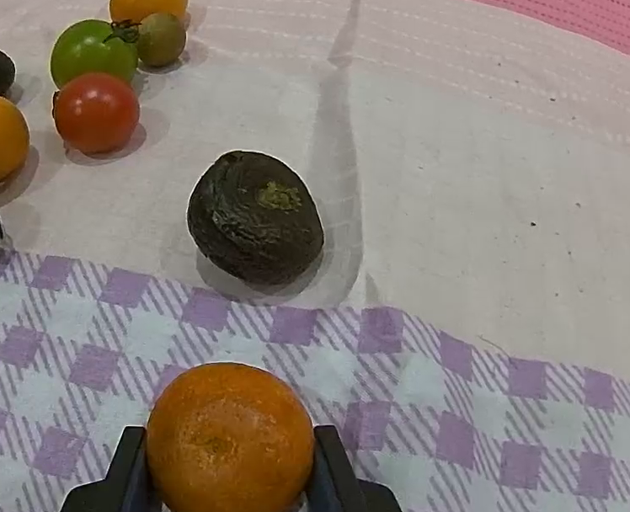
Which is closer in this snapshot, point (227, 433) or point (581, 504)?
point (227, 433)

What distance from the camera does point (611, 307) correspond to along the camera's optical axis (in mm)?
154

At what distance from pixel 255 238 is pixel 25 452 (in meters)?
0.081

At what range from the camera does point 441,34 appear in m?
0.246

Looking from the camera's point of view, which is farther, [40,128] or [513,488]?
[40,128]

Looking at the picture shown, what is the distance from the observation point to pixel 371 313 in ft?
0.463

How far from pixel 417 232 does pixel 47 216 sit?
0.121 meters

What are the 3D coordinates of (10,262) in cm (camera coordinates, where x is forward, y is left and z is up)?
(14.4, 9.5, 0.0)

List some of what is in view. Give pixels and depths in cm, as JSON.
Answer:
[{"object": "tablecloth", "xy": [525, 141], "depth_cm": 19.9}, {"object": "orange mandarin", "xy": [228, 449], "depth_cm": 9.3}]

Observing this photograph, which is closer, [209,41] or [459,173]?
[459,173]

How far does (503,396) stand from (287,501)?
0.224 feet

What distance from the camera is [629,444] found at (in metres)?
0.126

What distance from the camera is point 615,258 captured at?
0.167m

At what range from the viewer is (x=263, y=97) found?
0.199m

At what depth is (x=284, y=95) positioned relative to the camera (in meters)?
0.201

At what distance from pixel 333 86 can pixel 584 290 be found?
124mm

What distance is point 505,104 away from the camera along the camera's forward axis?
213 mm

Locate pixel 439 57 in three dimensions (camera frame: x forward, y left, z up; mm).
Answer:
(230, -61, 94)
